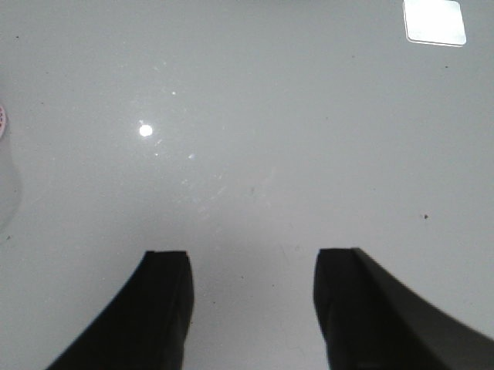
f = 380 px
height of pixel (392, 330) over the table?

Approximately 0.226 meters.

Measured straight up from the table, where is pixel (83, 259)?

Approximately 0.000 meters.

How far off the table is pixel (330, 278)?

Approximately 0.209 meters.

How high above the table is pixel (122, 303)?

Approximately 0.215 meters.

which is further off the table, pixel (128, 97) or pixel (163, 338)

Pixel (163, 338).

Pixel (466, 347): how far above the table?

Approximately 0.236 meters.

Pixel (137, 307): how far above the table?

Approximately 0.215 meters.

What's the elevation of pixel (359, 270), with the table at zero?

Approximately 0.210 meters.

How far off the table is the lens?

Approximately 0.308 meters.

